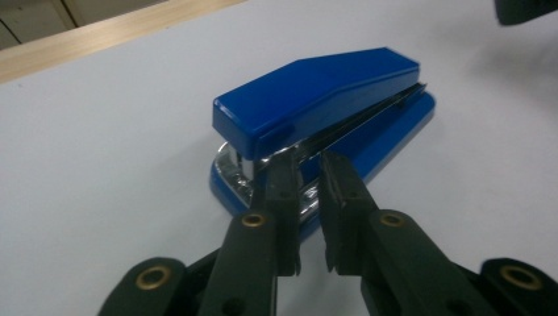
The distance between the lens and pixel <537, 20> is twenty-five centimetres.
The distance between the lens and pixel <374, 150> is fourteen centimetres.
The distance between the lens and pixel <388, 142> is fifteen centimetres.
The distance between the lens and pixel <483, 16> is twenty-six centimetres.
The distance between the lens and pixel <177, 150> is fifteen centimetres.
